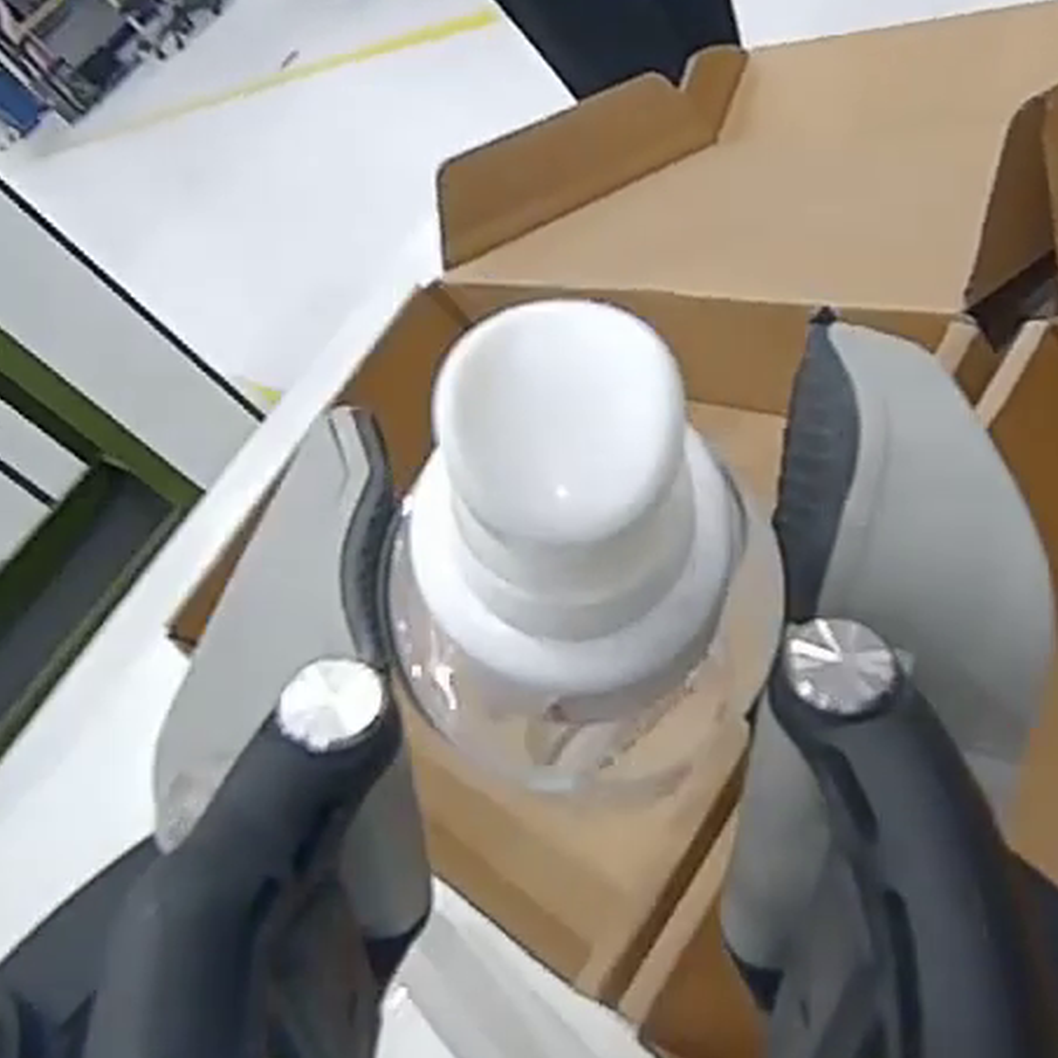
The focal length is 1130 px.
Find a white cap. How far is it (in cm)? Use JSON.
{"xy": [576, 530], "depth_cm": 8.6}
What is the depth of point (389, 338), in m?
0.551
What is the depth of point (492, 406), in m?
0.089
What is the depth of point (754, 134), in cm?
62.5
